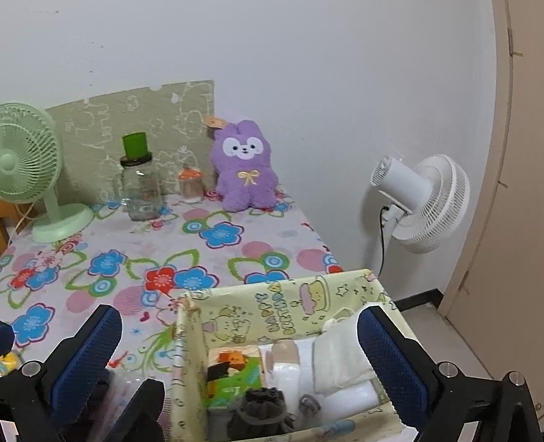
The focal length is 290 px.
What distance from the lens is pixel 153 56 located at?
0.55 m

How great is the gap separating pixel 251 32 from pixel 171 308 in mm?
629

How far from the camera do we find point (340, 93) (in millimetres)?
711

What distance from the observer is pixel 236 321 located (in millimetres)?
274

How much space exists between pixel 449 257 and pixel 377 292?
117.4 cm

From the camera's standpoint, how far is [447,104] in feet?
2.62

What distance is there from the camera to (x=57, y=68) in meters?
0.48

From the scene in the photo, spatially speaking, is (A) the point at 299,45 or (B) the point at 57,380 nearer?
(B) the point at 57,380

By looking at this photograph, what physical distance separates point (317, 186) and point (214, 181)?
0.972 feet

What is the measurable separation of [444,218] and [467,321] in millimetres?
856

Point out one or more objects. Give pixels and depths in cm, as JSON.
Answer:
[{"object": "white folded cloth", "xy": [338, 359], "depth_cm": 24.1}, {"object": "dark scrunchie", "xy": [262, 412], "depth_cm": 18.4}, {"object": "green packet", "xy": [234, 373], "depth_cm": 24.3}, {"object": "pale rolled sock", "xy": [287, 366], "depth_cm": 26.8}, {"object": "white fan", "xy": [422, 201], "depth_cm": 68.9}, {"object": "yellow fabric box", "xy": [287, 312], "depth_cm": 28.3}]

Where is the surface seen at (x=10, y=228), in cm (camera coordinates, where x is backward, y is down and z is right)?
(-59.9, 1.7, -78.9)

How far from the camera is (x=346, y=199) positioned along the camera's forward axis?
2.857 ft

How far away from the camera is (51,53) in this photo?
454mm

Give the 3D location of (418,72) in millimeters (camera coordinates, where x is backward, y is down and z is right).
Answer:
(-725, -463, 472)

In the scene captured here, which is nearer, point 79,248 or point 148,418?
point 148,418

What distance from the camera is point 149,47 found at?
537mm

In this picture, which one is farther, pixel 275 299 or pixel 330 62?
pixel 330 62
